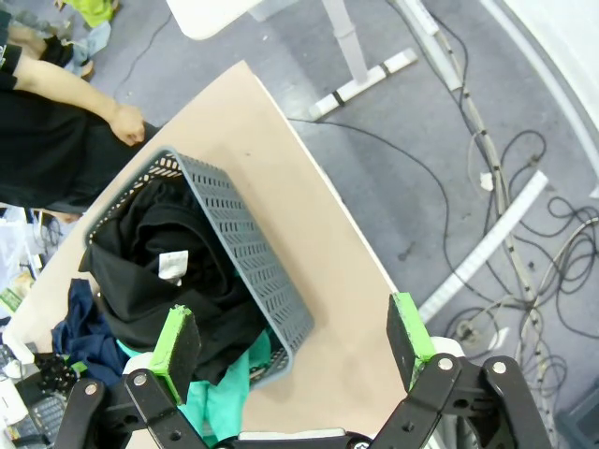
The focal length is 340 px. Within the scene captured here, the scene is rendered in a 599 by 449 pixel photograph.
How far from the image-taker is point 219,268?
0.36m

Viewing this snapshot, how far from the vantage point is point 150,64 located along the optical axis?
5.288ft

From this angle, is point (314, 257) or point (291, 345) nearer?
point (291, 345)

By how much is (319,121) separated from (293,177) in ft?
3.16

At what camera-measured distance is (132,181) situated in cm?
40.4

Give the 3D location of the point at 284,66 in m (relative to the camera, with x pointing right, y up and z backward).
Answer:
(-0.069, 0.730, -1.381)

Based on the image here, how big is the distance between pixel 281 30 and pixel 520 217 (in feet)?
4.28

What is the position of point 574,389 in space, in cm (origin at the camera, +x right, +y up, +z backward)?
(121.4, -69.5, -102.2)

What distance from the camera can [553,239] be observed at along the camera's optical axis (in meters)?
1.07

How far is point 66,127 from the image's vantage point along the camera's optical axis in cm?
59.5

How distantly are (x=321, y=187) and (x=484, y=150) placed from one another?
1009 mm

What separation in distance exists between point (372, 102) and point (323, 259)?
102.2 centimetres

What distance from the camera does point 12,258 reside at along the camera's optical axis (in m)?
1.96

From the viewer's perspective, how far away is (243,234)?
41.5 cm

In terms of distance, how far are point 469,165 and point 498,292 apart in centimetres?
50.3

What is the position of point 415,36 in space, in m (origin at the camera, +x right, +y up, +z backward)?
(0.483, 0.822, -1.202)

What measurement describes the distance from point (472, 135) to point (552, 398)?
119.2 centimetres

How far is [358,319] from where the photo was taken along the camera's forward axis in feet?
1.45

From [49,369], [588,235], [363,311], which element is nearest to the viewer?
[363,311]

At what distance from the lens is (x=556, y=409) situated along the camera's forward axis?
1.05m

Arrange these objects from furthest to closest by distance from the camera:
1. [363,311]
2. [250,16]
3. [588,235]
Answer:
[250,16] > [588,235] > [363,311]

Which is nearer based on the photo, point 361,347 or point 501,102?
point 361,347

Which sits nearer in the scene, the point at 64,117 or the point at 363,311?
the point at 363,311
